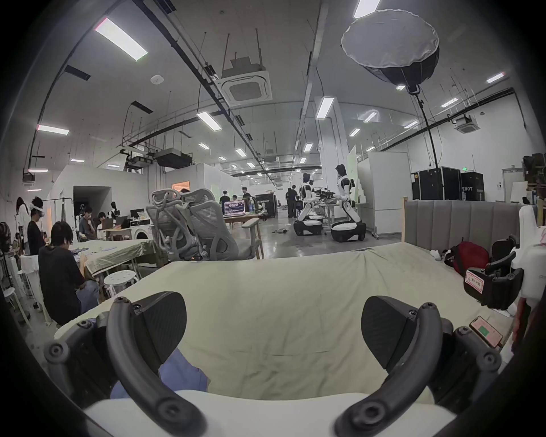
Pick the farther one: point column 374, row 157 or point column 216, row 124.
point column 216, row 124

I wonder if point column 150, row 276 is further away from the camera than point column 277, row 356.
yes

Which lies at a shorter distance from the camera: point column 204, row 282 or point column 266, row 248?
point column 204, row 282

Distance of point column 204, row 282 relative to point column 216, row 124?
4.73m

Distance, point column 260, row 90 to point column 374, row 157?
2.73m

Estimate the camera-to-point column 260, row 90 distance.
2.69m

